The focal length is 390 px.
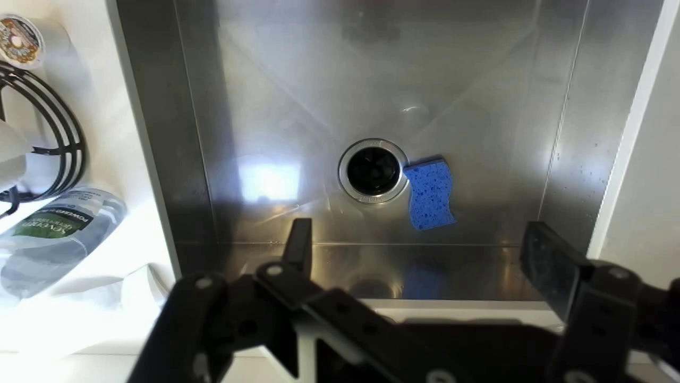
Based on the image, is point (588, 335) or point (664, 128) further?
point (664, 128)

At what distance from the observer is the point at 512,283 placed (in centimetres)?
64.2

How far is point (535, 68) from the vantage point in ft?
1.857

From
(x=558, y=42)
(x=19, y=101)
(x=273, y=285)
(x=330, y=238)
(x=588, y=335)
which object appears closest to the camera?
(x=588, y=335)

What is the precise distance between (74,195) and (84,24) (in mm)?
190

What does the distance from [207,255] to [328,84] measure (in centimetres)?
34.7

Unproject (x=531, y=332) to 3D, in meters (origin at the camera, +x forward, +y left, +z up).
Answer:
(0.093, -0.045, -0.033)

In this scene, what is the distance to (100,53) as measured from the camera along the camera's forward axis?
0.410m

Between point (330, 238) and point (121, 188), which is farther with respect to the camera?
point (330, 238)

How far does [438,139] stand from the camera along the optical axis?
2.030 feet

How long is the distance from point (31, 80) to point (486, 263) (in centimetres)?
68.6

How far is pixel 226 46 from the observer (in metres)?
0.568

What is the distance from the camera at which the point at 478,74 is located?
573mm

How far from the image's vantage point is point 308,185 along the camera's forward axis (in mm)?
662

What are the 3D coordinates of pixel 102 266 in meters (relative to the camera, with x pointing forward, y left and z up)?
(0.526, 0.325, -0.099)

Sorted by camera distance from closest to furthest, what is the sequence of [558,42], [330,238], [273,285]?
1. [273,285]
2. [558,42]
3. [330,238]

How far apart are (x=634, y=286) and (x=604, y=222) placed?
44.5cm

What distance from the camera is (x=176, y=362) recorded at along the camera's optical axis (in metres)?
0.080

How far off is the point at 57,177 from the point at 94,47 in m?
0.154

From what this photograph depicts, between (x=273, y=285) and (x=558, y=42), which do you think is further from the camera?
(x=558, y=42)

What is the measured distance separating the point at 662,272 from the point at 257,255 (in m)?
0.596

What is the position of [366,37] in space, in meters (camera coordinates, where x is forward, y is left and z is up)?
(0.556, -0.034, 0.222)

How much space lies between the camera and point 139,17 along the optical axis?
44.9 centimetres
